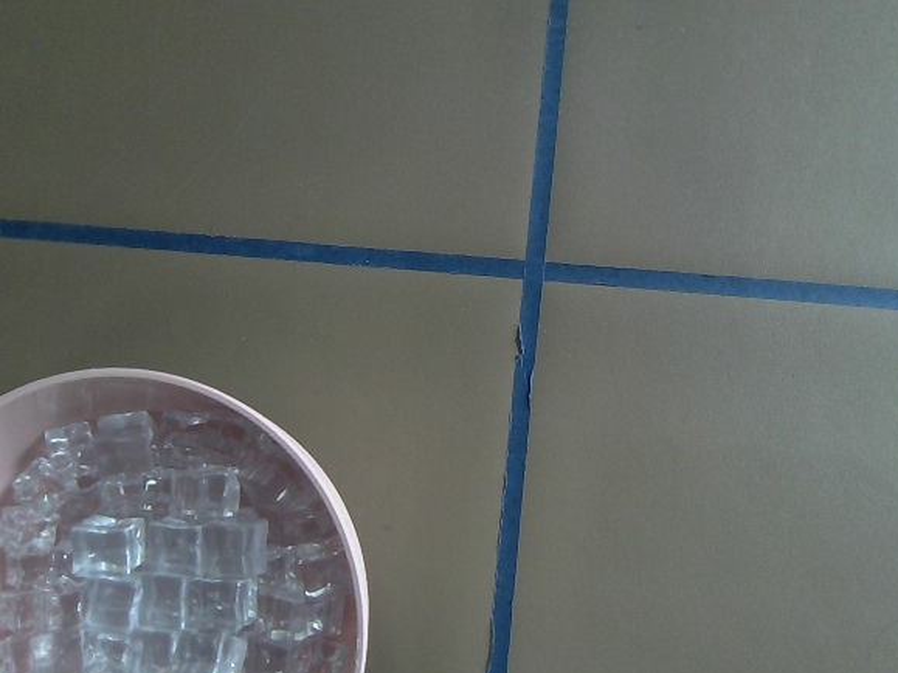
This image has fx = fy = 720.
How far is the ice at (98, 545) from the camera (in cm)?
30.9
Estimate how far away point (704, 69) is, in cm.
37.5
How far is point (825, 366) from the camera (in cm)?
36.7
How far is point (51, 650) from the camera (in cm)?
32.4
